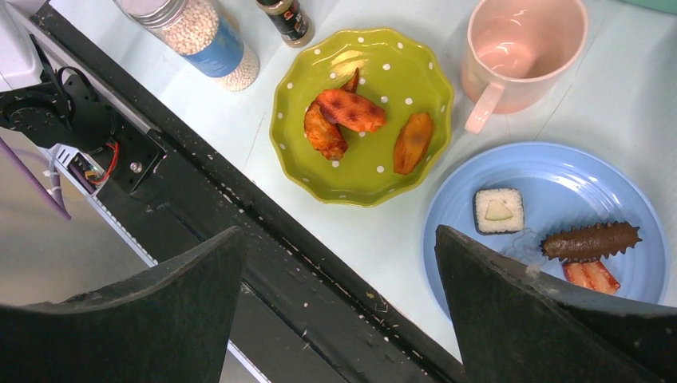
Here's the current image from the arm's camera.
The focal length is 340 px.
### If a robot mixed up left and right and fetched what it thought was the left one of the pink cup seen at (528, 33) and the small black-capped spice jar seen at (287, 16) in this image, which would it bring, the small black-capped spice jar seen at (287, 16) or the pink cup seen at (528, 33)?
the pink cup

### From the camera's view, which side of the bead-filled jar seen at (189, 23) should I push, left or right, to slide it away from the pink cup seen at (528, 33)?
right

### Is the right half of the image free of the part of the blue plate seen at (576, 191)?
no

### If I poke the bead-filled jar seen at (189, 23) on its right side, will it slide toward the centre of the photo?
no

